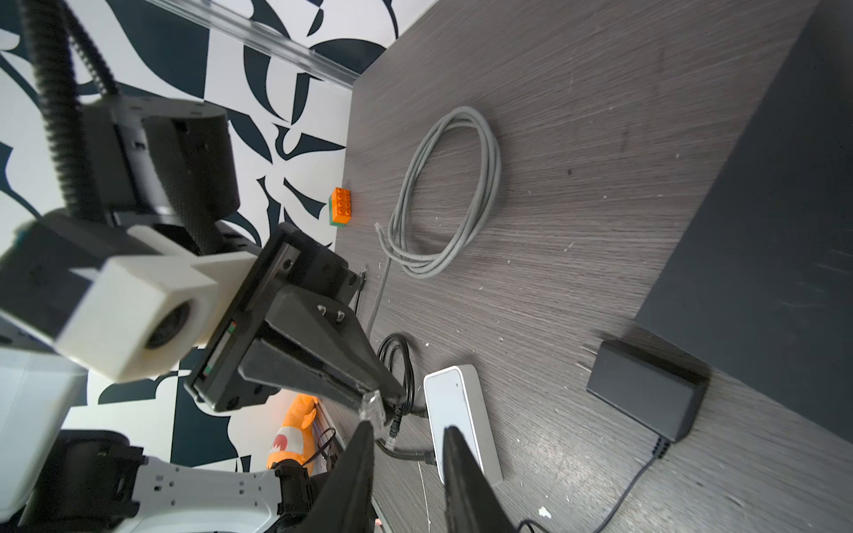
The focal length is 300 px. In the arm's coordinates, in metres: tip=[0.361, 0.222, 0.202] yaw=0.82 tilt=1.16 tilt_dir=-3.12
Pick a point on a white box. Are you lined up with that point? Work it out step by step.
White box: pixel (451, 385)
Spot straight below the gripper: (634, 396)
Error right in the image ≈ -0.170 m
Error up in the image ≈ -0.008 m (measured parallel to the ground, though from here the point appears above the landing spot)
Image right, in the arm's axes = (cos(yaw), sin(yaw)) = (cos(0.82), sin(0.82)) = (0.682, 0.731)
Image up, in the arm's axes = (-sin(yaw), cos(yaw)) = (-0.731, 0.682)
Move = error right * image right + error up * image up = -0.170 * (0.682, 0.731) + (-0.008) * (-0.731, 0.682) = (-0.110, -0.130) m
New position = tip + move = (0.361, 0.222) + (-0.110, -0.130) = (0.251, 0.092) m
Distance to move = sqrt((-0.110)^2 + (-0.130)^2) = 0.170 m
Lined up (within 0.02 m)? 0.170 >= 0.02, so no
